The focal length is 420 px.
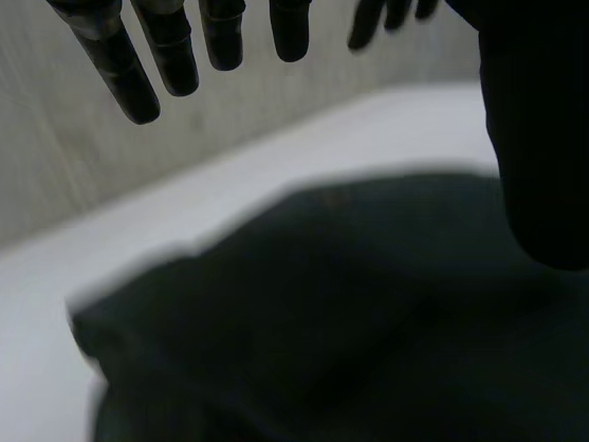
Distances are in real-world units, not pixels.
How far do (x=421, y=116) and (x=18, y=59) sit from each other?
1.928 ft

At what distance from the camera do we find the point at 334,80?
2.743 ft

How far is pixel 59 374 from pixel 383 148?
45.4cm

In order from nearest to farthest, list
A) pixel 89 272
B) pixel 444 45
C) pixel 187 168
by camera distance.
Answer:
pixel 89 272 < pixel 187 168 < pixel 444 45

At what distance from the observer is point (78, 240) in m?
0.519

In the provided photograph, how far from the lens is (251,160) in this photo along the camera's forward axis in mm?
651

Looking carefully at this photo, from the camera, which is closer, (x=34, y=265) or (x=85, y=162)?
(x=34, y=265)

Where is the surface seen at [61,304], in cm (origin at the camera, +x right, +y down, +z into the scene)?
(-21.4, 7.6, 38.5)

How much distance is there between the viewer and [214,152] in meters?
0.710

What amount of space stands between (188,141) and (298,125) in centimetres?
22.2

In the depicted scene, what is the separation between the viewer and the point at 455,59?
1054mm

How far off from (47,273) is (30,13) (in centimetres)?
33.4

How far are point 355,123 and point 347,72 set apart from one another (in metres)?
0.177

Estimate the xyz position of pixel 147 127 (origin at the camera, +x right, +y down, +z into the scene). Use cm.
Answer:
(-22.5, -14.3, 63.6)

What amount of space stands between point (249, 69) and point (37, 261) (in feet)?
1.462

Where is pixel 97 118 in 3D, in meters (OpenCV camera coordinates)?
(-0.281, -0.146, 0.594)

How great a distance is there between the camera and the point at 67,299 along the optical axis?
39.0 centimetres

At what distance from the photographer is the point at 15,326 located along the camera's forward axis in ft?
1.215

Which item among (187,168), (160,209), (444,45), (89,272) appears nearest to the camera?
(89,272)

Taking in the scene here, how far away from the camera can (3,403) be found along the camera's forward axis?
289 millimetres

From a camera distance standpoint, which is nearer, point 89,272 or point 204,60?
point 89,272

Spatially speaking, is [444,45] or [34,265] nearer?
[34,265]

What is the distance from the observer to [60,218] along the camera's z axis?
592 millimetres
